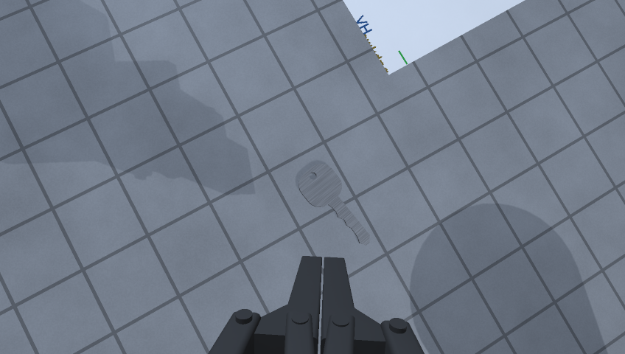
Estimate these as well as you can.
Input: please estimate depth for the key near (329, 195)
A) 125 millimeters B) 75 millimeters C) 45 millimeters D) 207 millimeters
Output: D
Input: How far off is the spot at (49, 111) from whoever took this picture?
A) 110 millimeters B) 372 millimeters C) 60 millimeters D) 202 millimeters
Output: D
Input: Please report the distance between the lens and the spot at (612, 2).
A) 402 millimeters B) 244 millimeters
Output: B
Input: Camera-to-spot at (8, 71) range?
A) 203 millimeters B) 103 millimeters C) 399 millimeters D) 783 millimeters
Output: A
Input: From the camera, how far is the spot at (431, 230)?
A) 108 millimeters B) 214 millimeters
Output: B
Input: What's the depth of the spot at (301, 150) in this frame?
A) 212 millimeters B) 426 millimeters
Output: A
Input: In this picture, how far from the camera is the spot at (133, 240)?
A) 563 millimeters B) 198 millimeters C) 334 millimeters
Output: B
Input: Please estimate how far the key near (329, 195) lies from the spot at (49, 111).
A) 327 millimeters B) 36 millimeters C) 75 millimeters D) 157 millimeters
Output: D
